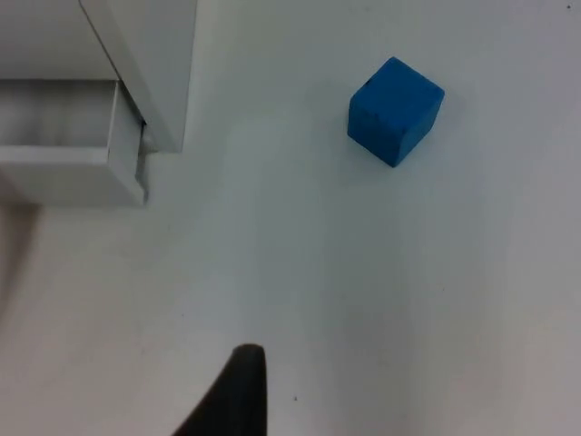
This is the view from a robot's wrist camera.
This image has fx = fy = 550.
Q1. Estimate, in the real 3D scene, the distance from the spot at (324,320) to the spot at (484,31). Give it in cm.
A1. about 29.3 centimetres

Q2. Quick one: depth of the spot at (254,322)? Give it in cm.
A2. about 40.1 centimetres

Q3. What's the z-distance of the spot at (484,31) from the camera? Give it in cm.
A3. about 48.7 centimetres

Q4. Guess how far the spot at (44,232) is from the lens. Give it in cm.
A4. about 43.5 centimetres

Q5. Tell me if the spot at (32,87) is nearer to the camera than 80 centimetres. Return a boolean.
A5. true

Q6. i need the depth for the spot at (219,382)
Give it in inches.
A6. about 3.9 inches

